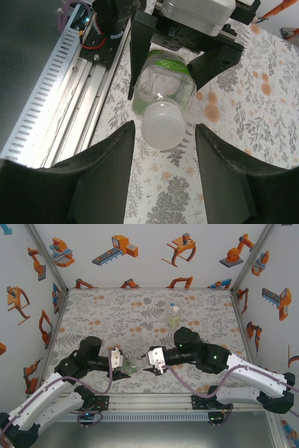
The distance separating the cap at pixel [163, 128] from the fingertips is 0.3 in.
